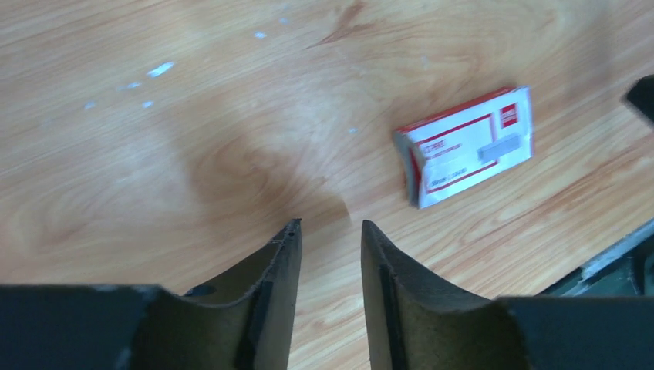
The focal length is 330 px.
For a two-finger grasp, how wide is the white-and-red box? To grasp the white-and-red box, the gripper must open about 40 mm.
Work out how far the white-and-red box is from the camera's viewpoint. The distance from the camera to the white-and-red box is 158 mm.
